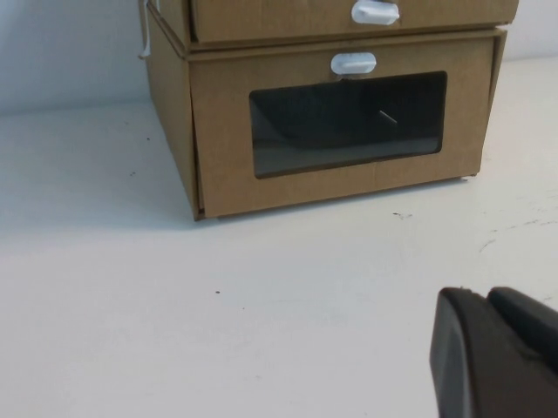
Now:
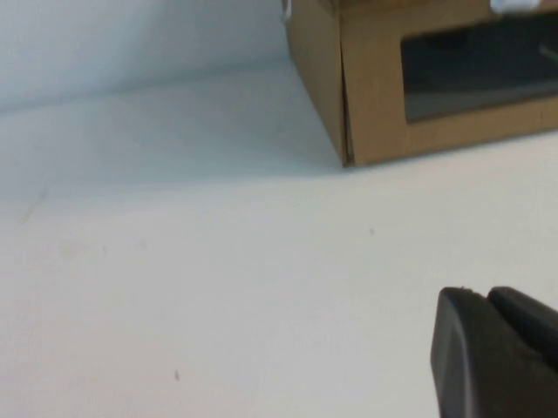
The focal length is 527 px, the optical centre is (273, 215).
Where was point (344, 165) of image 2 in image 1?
[196, 219]
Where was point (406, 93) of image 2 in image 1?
[255, 148]
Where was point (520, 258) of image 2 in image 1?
[353, 315]
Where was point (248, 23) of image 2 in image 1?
[105, 59]
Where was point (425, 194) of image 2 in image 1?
[272, 248]
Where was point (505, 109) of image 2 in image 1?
[347, 168]
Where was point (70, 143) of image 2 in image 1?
out of view
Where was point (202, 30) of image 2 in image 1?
[54, 62]
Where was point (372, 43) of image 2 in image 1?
[222, 96]
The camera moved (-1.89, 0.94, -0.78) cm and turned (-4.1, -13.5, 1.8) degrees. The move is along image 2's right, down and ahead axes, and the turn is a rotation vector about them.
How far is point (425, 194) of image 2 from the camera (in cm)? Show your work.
Match in image 1: (272, 248)
Lens distortion: small
Corrected for the turn = (272, 248) rotated by (4.1, 13.5, -1.8) degrees = (399, 208)
Parallax in x = 399 - 425 = -26 px
Pixels from centre = 399 - 273 = 126 px
Depth = (focal length × move right - pixels from centre × move ahead) / parallax = (527 × (-1.89) - 126 × (-0.78)) / (-26) = (-996.03 - (-98.28)) / (-26) = -897.75 / (-26) = 34.5 cm
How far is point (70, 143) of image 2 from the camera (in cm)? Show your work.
Match in image 1: out of view, so can't triangulate
Estimated depth ≈ 47.8 cm
